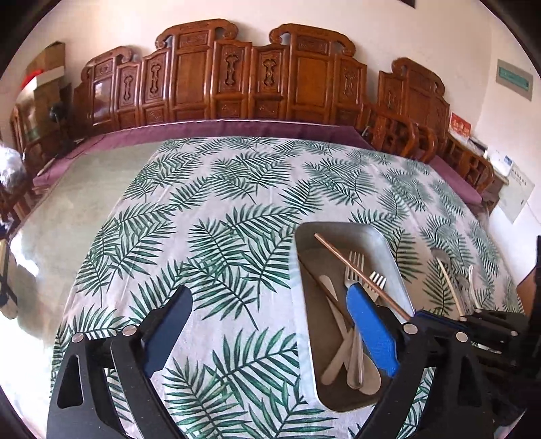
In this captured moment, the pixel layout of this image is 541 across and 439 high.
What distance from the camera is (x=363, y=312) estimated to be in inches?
3.61

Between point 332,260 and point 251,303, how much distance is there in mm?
122

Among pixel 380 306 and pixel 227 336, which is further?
pixel 227 336

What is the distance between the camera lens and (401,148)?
2.346ft

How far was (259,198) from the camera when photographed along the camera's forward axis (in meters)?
0.358

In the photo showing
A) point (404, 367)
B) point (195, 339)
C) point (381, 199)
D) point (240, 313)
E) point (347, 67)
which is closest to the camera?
point (404, 367)

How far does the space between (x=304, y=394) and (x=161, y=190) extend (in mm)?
397

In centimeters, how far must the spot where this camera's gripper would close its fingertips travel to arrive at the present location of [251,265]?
13.3

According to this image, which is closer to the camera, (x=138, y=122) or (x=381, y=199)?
(x=381, y=199)

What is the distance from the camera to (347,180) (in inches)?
16.77

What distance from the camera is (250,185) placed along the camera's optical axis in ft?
1.256

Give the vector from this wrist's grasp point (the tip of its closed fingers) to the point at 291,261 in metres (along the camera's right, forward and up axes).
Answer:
(0.023, 0.093, 0.000)

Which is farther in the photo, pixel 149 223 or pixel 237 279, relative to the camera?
pixel 149 223

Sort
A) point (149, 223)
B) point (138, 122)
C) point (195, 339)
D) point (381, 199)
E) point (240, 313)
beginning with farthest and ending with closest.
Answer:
point (138, 122) > point (381, 199) > point (149, 223) > point (240, 313) > point (195, 339)

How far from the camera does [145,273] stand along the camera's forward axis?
23.4 cm

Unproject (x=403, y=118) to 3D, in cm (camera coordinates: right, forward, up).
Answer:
(56.5, 65.2, 47.5)

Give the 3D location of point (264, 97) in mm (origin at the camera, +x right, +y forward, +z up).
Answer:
(-33, 1002, 748)

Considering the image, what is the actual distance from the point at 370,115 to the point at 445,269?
1008 mm

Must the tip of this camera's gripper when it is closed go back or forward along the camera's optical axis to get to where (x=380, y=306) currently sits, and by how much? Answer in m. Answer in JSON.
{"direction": "back", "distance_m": 0.044}

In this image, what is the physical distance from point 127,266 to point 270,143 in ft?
1.497

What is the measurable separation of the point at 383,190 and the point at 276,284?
34.6 cm

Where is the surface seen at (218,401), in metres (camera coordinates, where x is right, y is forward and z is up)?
(-0.049, 0.143, -0.163)

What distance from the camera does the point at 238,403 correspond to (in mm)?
144

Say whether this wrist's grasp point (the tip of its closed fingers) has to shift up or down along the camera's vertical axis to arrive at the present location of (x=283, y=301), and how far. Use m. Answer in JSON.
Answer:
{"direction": "down", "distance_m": 0.048}

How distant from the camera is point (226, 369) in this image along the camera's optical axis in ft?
0.554

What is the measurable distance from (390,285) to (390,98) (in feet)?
4.446

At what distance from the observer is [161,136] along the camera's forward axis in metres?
0.847
